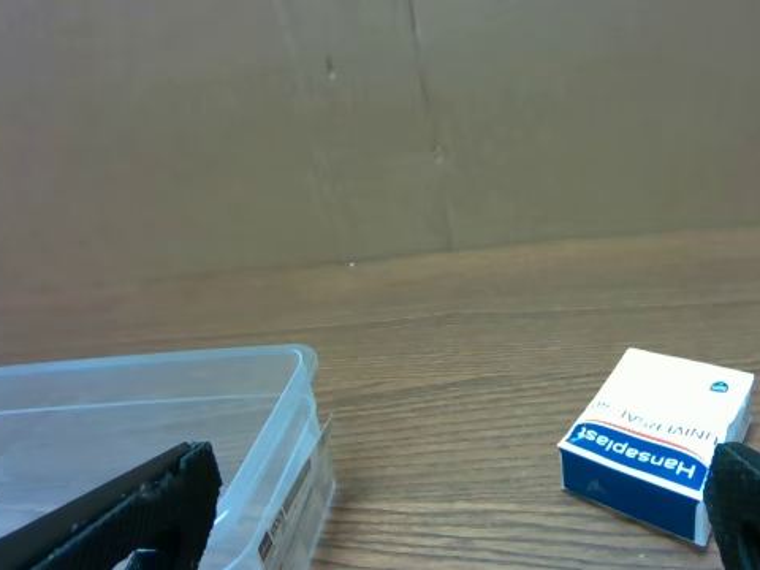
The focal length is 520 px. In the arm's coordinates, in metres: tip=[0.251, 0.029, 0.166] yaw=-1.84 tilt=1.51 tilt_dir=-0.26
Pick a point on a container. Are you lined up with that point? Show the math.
Container: at (59, 421)
Going straight down, the gripper lands: below the picture
Gap right in the picture ≈ -0.287 m
Gap up in the picture ≈ 0.185 m
Picture right, in the arm's axes = (cos(yaw), sin(yaw)) = (cos(-1.84), sin(-1.84)) = (-0.266, -0.964)
Picture up, in the arm's axes = (-sin(yaw), cos(yaw)) = (0.964, -0.266)
Move = gap right × picture right + gap up × picture up = -0.287 × (-0.266, -0.964) + 0.185 × (0.964, -0.266) = (0.255, 0.227) m
New position = tip + move = (0.251, 0.029) + (0.255, 0.227) = (0.506, 0.256) m
Distance to move = √(0.255² + 0.227²) = 0.341 m
Lined up (within 0.02 m)? 0.341 ≥ 0.02, so no
